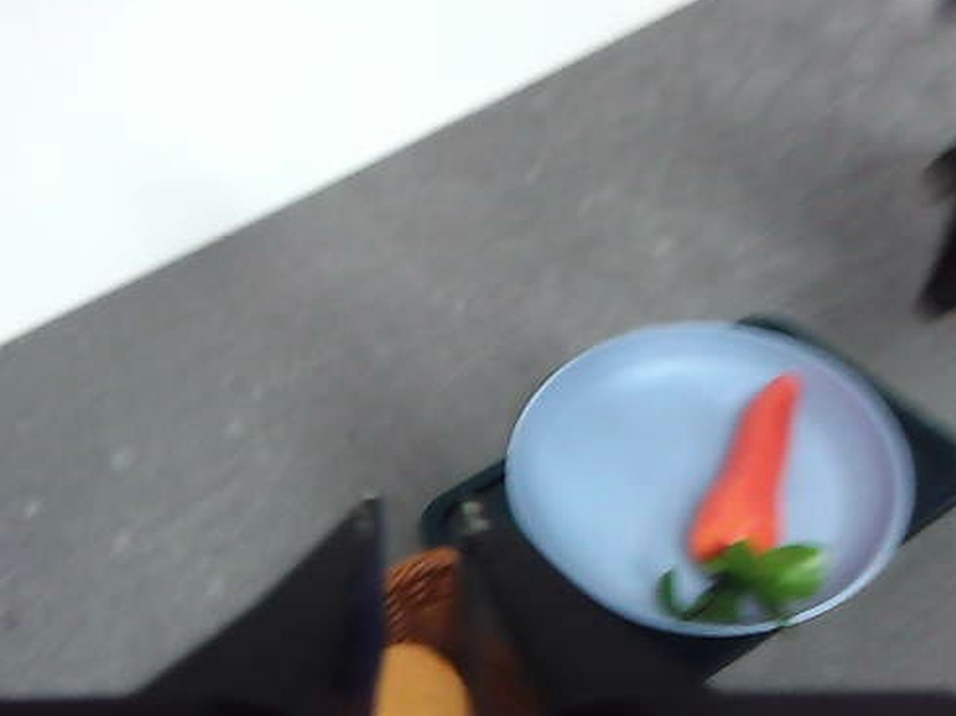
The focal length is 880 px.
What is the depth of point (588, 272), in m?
0.669
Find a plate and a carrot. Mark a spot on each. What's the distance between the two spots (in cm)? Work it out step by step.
Plate: at (621, 443), depth ≈ 53.7 cm
Carrot: at (738, 512), depth ≈ 46.4 cm
Difference across the image ≈ 5.2 cm
Depth difference = 53.7 − 46.4 = 7.3 cm
Distance = √(difference across the image² + depth difference²) = √(5.2² + 7.3²) = 9.0 cm
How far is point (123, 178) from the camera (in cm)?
73.4
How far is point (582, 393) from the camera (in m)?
0.560
